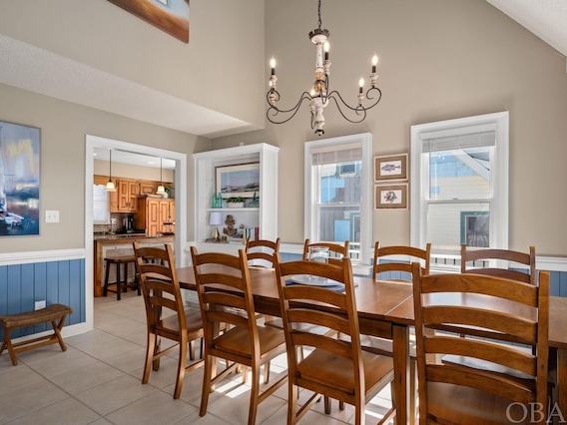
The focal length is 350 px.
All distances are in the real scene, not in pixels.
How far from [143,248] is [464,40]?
347 cm

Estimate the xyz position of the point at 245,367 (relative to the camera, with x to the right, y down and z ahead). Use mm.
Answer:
(-301, 1206, 2709)

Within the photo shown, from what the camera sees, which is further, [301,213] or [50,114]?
[301,213]

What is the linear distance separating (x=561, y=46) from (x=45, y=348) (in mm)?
5326

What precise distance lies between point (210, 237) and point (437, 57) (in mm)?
3723

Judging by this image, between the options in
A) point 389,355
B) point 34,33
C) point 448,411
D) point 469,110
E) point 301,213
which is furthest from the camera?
point 301,213

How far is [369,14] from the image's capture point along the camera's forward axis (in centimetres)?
397

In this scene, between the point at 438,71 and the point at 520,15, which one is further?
the point at 438,71

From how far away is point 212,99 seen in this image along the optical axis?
13.0ft

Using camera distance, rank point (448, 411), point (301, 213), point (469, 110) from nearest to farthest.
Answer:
point (448, 411), point (469, 110), point (301, 213)

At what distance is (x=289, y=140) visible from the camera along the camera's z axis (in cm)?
453

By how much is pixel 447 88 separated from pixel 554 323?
2.61 meters

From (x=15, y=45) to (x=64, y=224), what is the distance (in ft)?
6.08

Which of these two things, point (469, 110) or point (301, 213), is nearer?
point (469, 110)

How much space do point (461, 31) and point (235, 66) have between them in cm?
248

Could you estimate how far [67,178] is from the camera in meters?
3.69

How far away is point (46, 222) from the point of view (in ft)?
11.6

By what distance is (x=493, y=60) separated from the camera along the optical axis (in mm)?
3271

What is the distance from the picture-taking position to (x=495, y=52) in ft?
10.7

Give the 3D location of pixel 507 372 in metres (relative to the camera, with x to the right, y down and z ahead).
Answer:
(1.12, 0.80, 1.79)

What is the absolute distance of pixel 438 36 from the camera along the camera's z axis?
3.55 metres

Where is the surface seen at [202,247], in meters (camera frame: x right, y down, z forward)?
(-1.19, 0.51, 5.04)

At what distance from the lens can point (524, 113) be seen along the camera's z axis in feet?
10.3
